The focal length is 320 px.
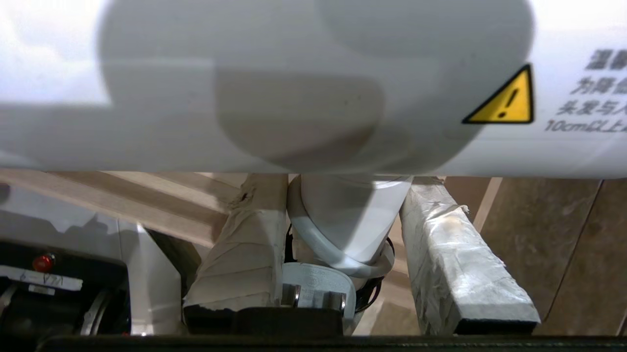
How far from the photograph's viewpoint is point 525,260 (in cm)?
52.7

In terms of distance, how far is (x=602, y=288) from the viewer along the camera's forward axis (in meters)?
0.40

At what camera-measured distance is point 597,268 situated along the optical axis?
0.42 metres

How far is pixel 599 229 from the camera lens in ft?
1.42

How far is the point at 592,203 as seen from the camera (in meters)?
0.45

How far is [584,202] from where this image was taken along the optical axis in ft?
1.52

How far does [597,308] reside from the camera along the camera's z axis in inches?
15.85

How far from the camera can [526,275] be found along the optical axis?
20.26 inches

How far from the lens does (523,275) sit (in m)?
0.52
